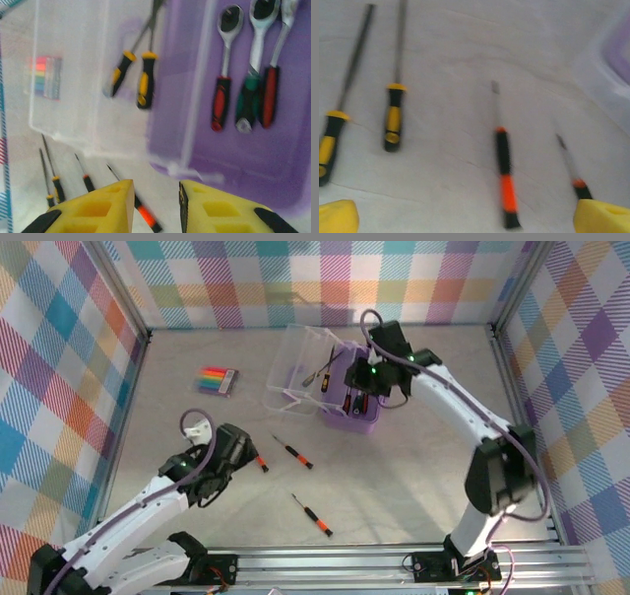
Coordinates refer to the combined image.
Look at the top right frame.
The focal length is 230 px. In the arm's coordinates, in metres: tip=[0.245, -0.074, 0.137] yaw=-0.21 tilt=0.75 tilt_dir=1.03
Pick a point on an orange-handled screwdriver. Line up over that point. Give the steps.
Orange-handled screwdriver: pixel (505, 177)
Where the gripper would land: (426, 197)
Error right in the picture ≈ 0.071 m
Error up in the picture ≈ 0.016 m
Picture right, in the arm's axes = (cos(yaw), sin(yaw)) = (cos(-0.21), sin(-0.21)) = (0.978, -0.208)
Picture up, in the arm's axes = (-sin(yaw), cos(yaw)) = (0.208, 0.978)
Move = error right · picture right + error up · picture up = 0.071 · (0.978, -0.208) + 0.016 · (0.208, 0.978) = (0.073, 0.001) m
Goal = tip + move = (0.245, -0.074) + (0.073, 0.001) = (0.318, -0.073) m
Length of the move = √(0.073² + 0.001²) = 0.073 m
Already lined up (within 0.02 m)? 0.073 ≥ 0.02, so no
